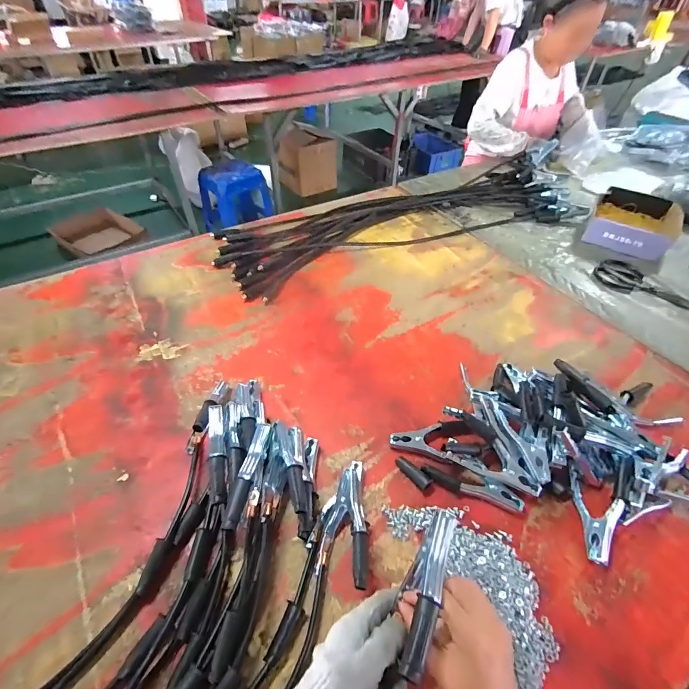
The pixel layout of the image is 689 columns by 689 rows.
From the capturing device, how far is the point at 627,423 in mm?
589

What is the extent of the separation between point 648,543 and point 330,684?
477mm

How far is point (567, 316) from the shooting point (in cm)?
86.5

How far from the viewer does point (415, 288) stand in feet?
2.95

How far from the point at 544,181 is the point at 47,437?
1488mm

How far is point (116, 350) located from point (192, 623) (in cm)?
54.3

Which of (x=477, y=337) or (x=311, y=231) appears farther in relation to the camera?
(x=311, y=231)

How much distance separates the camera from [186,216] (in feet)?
8.47

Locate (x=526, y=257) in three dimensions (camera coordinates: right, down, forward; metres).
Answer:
(0.498, -0.239, 1.011)

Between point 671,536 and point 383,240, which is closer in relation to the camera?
point 671,536

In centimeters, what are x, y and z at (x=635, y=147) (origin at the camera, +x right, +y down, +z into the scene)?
(125.1, -84.6, 159.2)

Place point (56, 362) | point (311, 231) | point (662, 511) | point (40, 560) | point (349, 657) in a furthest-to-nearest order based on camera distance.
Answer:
point (311, 231) → point (56, 362) → point (662, 511) → point (40, 560) → point (349, 657)

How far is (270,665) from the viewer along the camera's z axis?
41.1 centimetres

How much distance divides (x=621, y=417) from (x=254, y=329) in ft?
2.29

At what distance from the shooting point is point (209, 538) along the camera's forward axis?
1.631 feet

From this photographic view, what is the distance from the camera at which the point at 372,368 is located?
72.8 cm

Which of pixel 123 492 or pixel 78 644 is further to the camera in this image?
pixel 123 492

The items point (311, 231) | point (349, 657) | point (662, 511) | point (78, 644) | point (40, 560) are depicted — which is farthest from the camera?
point (311, 231)

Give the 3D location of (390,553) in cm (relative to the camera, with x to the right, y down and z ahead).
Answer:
(6.3, 28.6, 50.1)

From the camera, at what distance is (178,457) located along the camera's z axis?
592mm

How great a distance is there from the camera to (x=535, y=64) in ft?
4.72

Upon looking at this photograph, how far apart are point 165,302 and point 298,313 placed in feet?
1.10

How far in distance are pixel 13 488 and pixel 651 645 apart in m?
0.90
